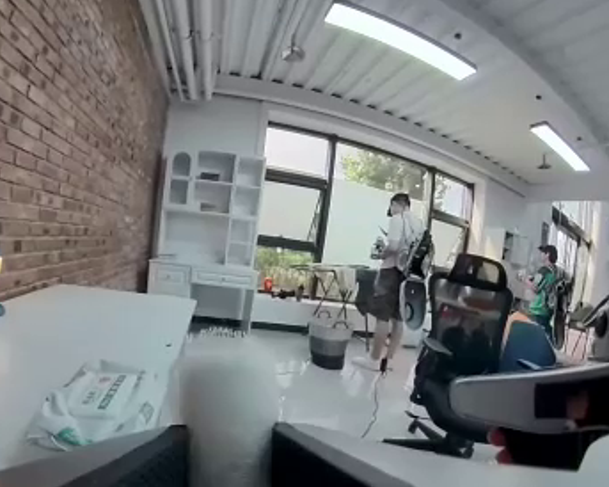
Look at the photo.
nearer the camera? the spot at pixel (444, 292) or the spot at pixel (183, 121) The spot at pixel (444, 292).
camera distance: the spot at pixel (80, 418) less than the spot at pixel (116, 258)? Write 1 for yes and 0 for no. 1
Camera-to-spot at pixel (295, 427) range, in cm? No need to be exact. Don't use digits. Nine centimetres.
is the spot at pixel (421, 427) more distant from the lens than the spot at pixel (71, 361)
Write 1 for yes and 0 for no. 1
